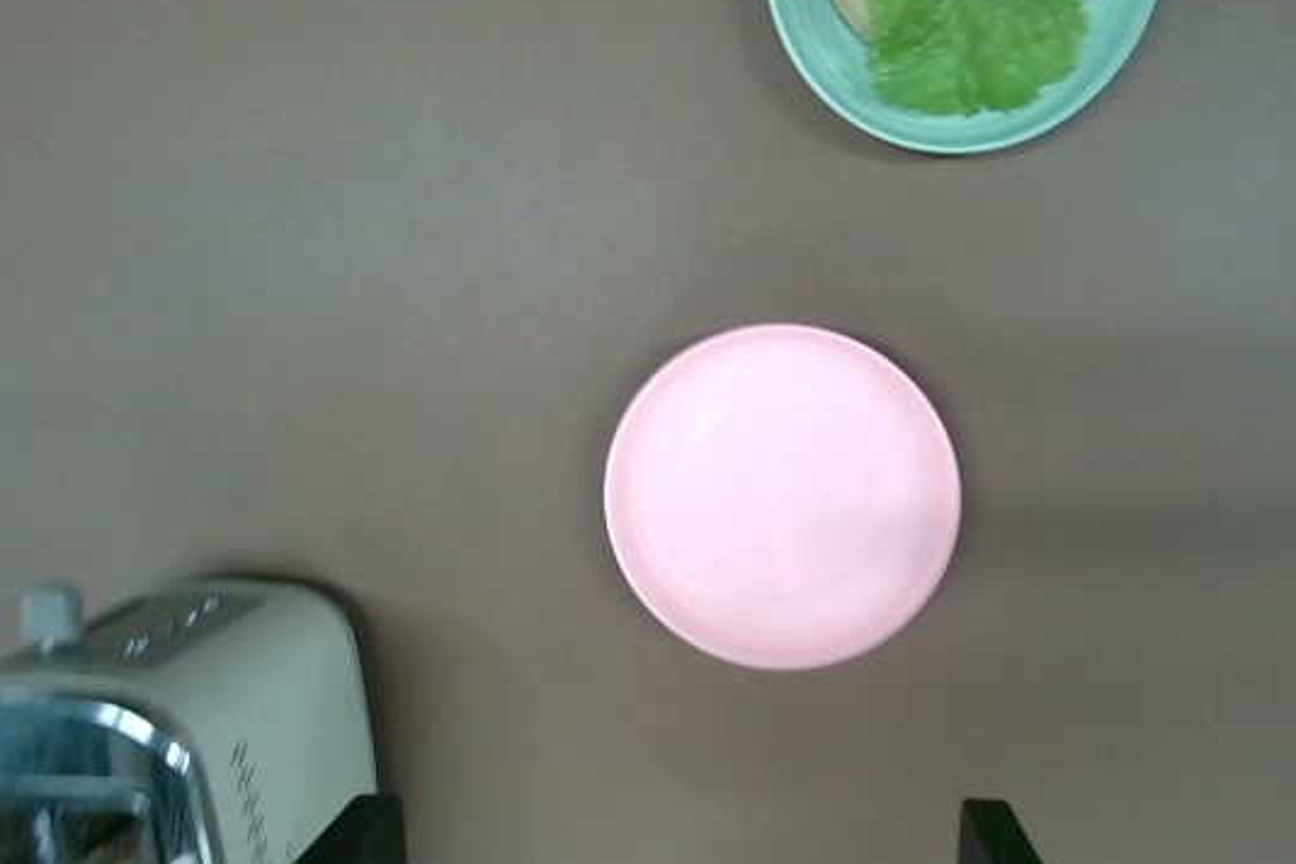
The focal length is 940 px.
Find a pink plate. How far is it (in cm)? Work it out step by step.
Location: (785, 476)
Opposite edges: (605, 497), (959, 497)
Span in the image = 959 - 605 = 354 px
Actual span ~ 20.2 cm
Depth = focal length * actual span / span in the image = 940 * 20.2 / 354 = 53.6 cm
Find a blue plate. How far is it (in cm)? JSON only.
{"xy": [826, 52], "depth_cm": 48.6}
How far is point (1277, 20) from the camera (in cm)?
48.4
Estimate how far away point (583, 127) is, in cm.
51.3
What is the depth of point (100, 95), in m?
0.521
